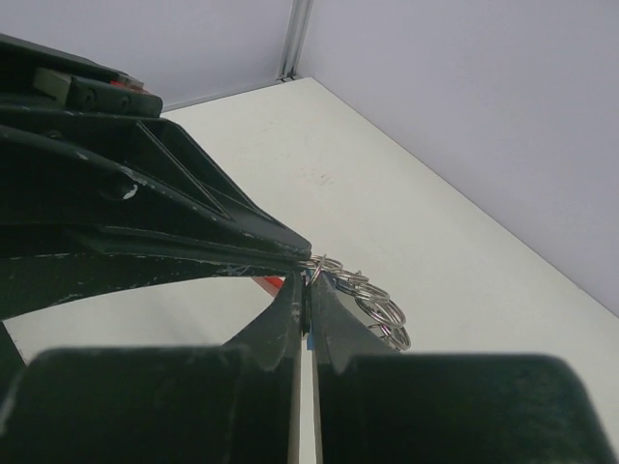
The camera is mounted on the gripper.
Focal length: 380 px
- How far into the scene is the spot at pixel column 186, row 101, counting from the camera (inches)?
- 30 inches.
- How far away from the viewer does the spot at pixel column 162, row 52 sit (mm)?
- 652 millimetres.
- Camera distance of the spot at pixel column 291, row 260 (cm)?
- 15 centimetres.
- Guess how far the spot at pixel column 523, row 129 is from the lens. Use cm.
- 60 centimetres.
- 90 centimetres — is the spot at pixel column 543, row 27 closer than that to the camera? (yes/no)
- Yes.
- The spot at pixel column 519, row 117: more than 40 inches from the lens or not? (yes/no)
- No.
